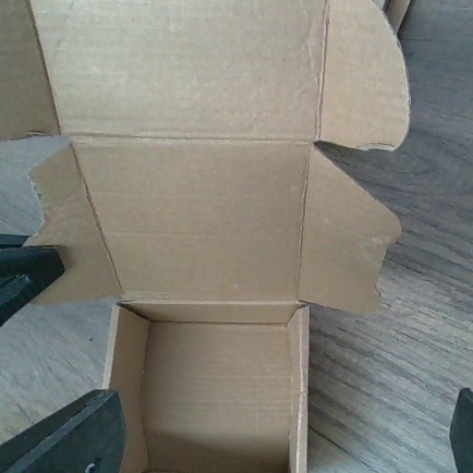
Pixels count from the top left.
The gap between the jaw tips and the plain brown cardboard paper box located at column 197, row 206 is about 121 mm.
